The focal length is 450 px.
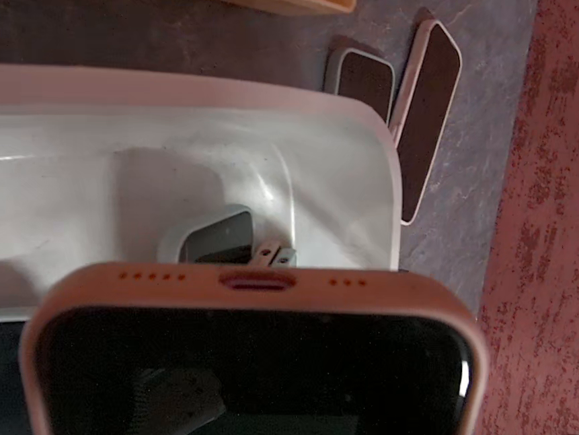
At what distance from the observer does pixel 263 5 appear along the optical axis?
231 millimetres

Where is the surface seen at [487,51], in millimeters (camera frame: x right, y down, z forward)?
(203, -160, 494)

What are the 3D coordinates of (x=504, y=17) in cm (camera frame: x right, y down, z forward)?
(22.4, -19.6, 50.4)

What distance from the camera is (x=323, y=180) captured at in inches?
10.47

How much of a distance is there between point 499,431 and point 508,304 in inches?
7.90

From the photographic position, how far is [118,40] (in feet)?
0.641

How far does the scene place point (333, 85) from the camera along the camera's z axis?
301 mm

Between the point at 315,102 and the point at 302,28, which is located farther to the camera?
the point at 302,28

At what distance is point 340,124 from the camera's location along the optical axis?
8.33 inches

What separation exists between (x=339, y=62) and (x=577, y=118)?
1.504 ft

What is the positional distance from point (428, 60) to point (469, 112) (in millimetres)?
133

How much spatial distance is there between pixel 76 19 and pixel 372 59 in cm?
20.8

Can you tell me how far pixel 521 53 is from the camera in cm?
56.3

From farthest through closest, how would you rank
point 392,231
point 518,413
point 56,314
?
1. point 518,413
2. point 392,231
3. point 56,314

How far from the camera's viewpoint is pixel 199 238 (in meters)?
0.210

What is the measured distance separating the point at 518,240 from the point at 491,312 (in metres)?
0.114

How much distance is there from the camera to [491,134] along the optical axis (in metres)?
0.554

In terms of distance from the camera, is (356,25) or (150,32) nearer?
(150,32)

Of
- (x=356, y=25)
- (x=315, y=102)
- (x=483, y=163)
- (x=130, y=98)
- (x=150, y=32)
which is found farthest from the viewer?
(x=483, y=163)

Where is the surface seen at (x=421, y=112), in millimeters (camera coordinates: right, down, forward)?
(109, -82, 392)

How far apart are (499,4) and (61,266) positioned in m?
0.487

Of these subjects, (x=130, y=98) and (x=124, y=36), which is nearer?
(x=130, y=98)

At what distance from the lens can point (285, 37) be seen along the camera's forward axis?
0.270 meters
